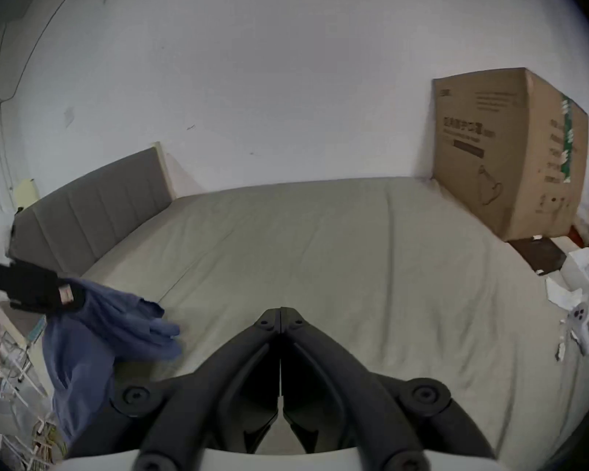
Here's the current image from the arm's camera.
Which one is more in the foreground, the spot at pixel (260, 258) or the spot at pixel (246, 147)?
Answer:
spot at pixel (260, 258)
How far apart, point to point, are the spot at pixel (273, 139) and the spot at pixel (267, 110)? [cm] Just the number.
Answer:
14.4
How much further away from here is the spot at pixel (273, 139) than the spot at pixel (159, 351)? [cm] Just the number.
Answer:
66.6
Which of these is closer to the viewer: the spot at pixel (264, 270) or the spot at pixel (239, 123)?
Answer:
spot at pixel (264, 270)
